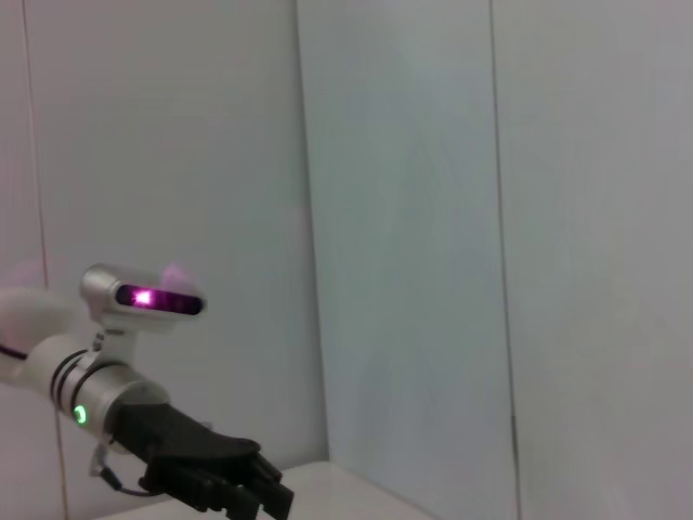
Prompt: What is the distance between the camera and the spot at [484, 119], in centimeters?
Response: 67.3

Prompt: what depth is the spot at [291, 454] at
Use centimeters.
Response: 99.1

Prompt: Could you tell me how far apart the spot at [300, 464] and the spot at [367, 152] really are, in centimeters?
Response: 48.4

Prompt: Estimate the camera's range to the spot at [300, 464]. Use centimeters.
Response: 100.2

Prompt: What depth does the camera see the spot at [551, 345] at, in centimeters?
Response: 61.6

Prompt: What is the depth value of the spot at [563, 322], in centimeters?
Response: 60.3

Prompt: Report the depth value at the spot at [367, 152]. Use centimeters.
Response: 86.4

